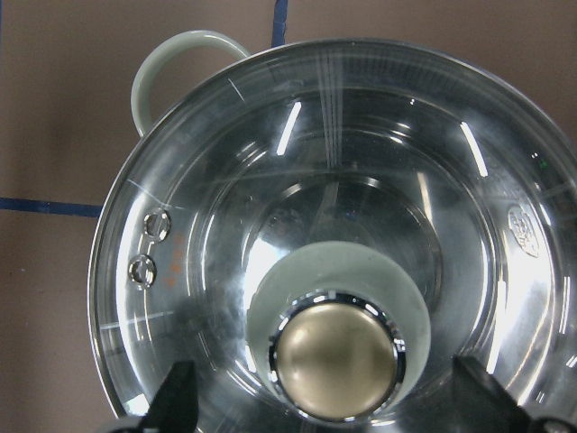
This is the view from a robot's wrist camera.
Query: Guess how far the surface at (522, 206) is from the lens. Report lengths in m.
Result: 0.212
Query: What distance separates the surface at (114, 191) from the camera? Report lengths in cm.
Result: 19.6
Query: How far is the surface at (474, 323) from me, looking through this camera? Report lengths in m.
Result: 0.254
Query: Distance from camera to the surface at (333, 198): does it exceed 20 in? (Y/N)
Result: N
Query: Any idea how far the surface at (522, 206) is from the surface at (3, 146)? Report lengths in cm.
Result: 39.0
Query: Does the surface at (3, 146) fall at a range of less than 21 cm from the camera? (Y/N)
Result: N
